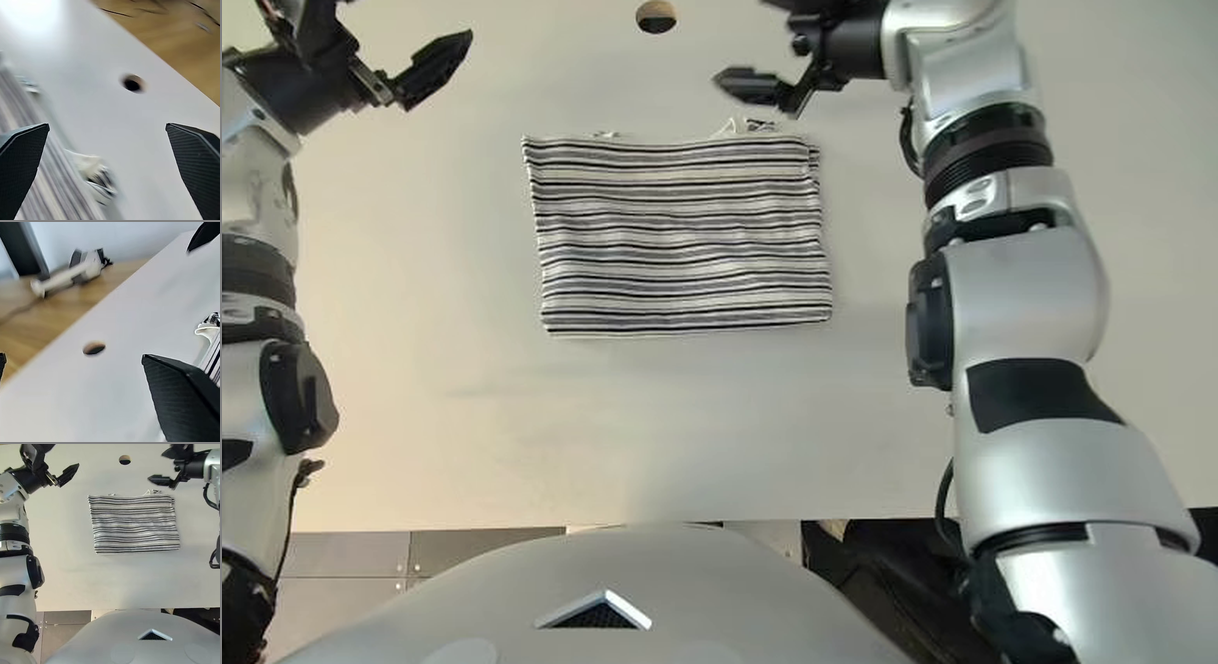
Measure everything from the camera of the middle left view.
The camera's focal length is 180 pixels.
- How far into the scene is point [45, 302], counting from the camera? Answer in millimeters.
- 678 mm.
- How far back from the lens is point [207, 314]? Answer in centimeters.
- 34.6 cm.
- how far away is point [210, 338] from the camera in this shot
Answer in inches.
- 11.4 in.
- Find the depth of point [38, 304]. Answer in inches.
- 26.8 in.
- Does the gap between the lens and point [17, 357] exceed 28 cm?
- Yes.
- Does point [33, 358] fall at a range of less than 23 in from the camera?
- Yes.
